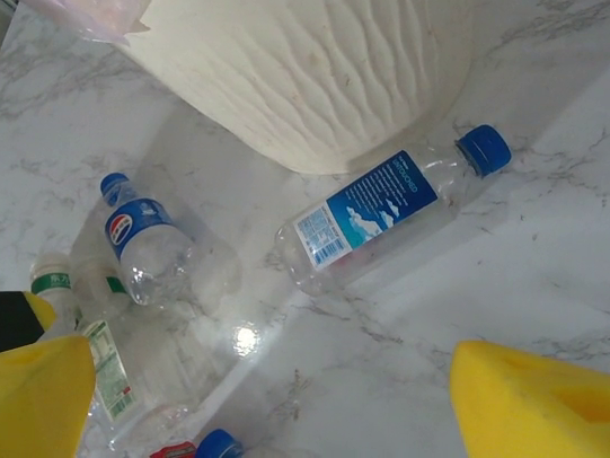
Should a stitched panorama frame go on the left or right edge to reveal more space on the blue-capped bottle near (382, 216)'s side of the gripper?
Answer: right
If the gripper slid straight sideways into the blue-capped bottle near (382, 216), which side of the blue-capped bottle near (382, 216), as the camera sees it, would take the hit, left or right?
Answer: left
